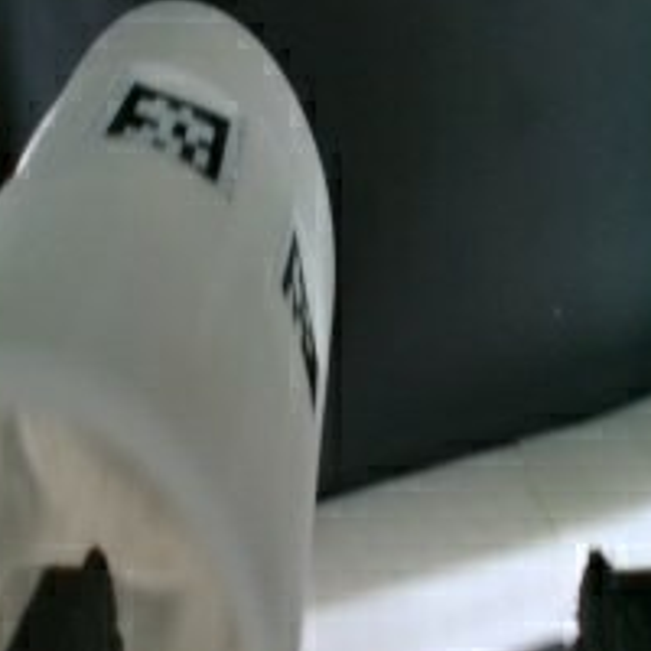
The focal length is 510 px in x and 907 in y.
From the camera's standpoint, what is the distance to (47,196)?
0.254 feet

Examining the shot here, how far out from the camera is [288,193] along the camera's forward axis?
116 millimetres

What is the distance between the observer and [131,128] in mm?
92

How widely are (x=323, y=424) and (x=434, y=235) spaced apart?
0.05m

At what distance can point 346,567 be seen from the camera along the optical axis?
153mm

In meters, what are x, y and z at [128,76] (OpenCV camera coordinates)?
(-0.040, -0.029, 0.105)

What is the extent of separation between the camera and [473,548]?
5.88 inches

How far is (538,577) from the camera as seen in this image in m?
0.15

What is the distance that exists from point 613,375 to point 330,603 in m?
0.10

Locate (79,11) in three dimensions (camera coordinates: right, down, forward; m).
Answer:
(-0.067, -0.048, 0.140)

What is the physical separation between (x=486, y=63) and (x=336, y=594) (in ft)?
0.32

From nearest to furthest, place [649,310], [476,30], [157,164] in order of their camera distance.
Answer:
1. [157,164]
2. [476,30]
3. [649,310]

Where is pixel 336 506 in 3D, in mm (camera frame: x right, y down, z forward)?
(4, 33, 169)

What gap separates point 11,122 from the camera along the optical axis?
0.14 metres

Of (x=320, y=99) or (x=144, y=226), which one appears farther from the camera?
(x=320, y=99)

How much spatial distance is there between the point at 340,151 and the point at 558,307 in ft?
0.25

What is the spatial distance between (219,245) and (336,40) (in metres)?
0.08

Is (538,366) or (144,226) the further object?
(538,366)

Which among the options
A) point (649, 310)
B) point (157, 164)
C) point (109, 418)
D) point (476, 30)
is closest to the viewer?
point (109, 418)

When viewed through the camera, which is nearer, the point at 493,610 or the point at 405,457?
the point at 493,610

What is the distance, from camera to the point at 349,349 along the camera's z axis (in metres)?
0.16

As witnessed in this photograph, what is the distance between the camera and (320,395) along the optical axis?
11.8 centimetres

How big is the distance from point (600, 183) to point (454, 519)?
7.3cm
